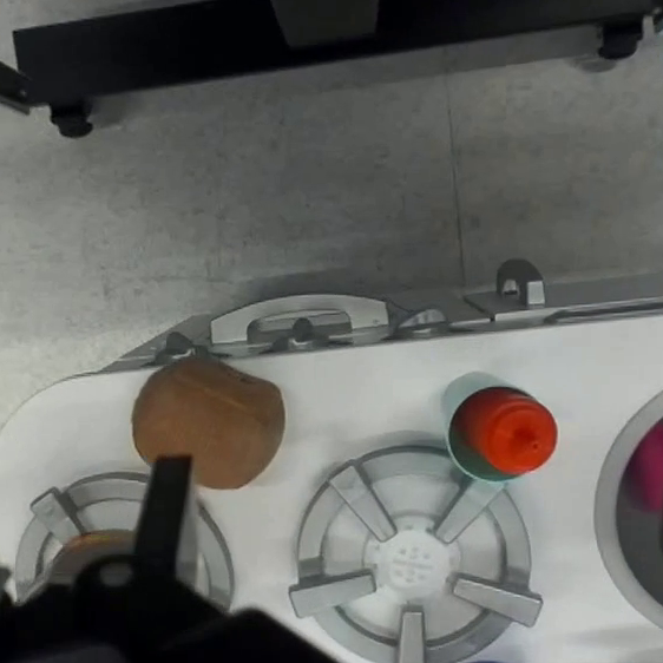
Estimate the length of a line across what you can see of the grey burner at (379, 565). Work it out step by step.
Real span ≈ 13.3 cm
Opposite edges: (298, 582), (527, 535)
Span in pixels = √((527 − 298)² + (582 − 535)²) = 234 px
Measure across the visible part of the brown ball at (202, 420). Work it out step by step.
Real span ≈ 7.6 cm
Opposite edges: (138, 395), (276, 449)
Span in pixels = √((276 − 138)² + (449 − 395)²) = 148 px
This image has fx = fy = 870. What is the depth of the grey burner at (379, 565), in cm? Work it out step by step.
Distance from the camera = focal length × real span / span in pixels = 870 × 13.3 / 234 = 49.4 cm
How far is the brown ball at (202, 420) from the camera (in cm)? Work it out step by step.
Distance from the camera = focal length × real span / span in pixels = 870 × 7.6 / 148 = 44.7 cm
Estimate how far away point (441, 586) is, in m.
0.499
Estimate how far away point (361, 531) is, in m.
0.500
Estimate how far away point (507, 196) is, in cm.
90.9
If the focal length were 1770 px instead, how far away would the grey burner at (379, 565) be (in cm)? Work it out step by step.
Distance from the camera = focal length × real span / span in pixels = 1770 × 13.3 / 234 = 100.6 cm
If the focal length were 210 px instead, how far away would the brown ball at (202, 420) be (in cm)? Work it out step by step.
Distance from the camera = focal length × real span / span in pixels = 210 × 7.6 / 148 = 10.8 cm
